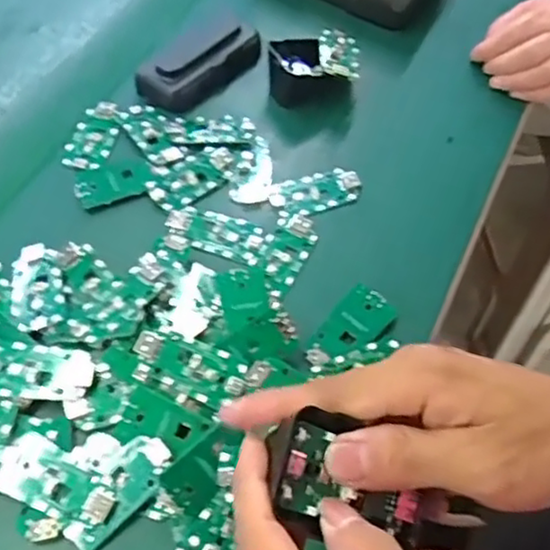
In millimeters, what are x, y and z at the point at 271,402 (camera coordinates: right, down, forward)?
(-1, 51, 271)

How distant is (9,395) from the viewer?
0.378 meters

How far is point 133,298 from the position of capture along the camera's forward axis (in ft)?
1.313

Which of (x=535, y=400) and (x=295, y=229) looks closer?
(x=535, y=400)

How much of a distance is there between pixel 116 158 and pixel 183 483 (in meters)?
0.240

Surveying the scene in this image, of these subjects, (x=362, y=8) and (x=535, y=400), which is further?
(x=362, y=8)

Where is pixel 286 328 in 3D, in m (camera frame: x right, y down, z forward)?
(0.007, 0.031, 0.396)

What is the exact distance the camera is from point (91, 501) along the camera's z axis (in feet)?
1.150

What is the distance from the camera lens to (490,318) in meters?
1.157

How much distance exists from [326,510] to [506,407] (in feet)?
0.257

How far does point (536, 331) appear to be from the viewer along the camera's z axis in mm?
1102

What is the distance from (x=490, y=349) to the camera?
116.4 centimetres

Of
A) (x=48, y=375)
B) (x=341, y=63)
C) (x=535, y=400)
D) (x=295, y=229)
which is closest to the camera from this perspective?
(x=535, y=400)

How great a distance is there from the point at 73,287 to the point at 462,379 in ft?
0.859

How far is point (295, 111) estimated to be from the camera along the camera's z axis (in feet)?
1.695

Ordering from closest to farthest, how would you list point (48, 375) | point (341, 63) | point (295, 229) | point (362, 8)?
point (48, 375), point (295, 229), point (341, 63), point (362, 8)

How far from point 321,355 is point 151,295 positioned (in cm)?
10.9

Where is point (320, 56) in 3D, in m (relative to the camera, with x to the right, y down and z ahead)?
(0.036, -0.173, 0.516)

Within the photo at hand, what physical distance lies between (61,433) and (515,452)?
0.797 feet

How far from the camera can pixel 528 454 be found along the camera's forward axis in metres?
0.250

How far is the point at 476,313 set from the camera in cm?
117.0

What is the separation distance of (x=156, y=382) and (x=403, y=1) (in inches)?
14.60

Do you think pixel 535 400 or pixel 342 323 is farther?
pixel 342 323
